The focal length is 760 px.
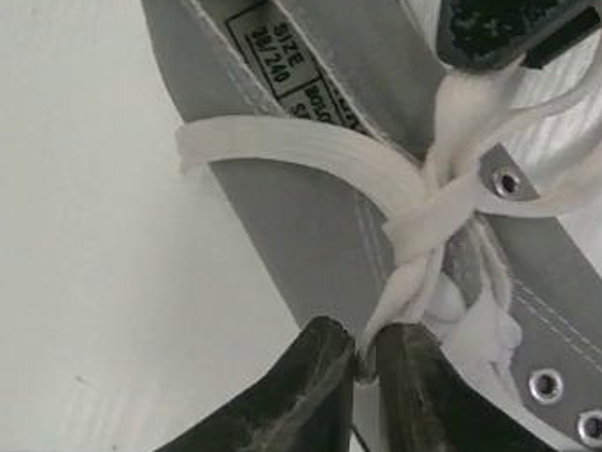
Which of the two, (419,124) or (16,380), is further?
(16,380)

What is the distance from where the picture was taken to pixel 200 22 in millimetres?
162

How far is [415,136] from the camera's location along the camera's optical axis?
0.546 ft

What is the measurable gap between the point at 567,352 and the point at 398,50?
0.269 feet

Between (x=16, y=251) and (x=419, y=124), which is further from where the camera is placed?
(x=16, y=251)

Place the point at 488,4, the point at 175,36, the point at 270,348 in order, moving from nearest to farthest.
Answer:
the point at 488,4, the point at 175,36, the point at 270,348

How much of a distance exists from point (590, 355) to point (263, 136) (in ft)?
0.309

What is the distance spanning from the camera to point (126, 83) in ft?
0.764

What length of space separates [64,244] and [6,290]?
25 mm

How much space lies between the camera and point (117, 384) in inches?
9.68

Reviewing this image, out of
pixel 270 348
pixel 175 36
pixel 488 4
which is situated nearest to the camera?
pixel 488 4

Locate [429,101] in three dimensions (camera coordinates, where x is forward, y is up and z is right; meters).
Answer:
(0.168, 0.028, 0.029)

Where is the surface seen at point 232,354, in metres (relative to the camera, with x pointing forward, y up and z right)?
(0.237, -0.040, -0.021)

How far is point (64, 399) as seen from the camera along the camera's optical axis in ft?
0.820

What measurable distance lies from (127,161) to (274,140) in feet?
0.306

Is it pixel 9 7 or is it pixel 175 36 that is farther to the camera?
pixel 9 7

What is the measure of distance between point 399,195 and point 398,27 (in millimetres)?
45

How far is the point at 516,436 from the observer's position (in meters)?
0.087

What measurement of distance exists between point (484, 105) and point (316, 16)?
0.132 ft

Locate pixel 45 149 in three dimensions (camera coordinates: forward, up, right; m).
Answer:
(0.240, 0.023, -0.077)

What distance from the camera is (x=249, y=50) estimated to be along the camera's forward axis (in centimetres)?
16.6

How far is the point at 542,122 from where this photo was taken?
211 mm

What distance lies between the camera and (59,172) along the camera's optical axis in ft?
0.789
